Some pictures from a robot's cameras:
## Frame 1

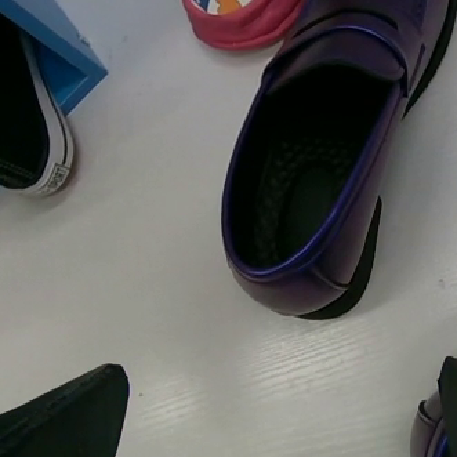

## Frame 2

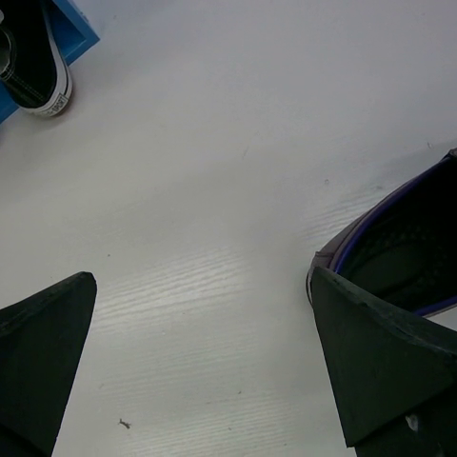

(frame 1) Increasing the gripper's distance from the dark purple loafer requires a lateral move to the left.
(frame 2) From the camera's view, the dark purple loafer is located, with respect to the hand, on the right.
